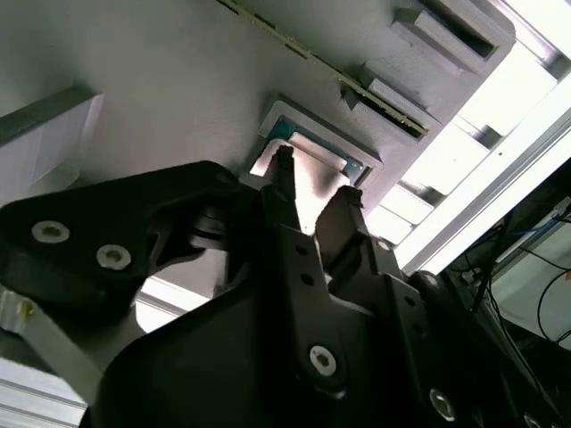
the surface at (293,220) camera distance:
105 mm
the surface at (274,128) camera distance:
154 mm
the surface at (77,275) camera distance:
62 mm
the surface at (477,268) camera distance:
1228 mm
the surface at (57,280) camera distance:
62 mm
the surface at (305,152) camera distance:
159 mm
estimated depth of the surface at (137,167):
178 mm
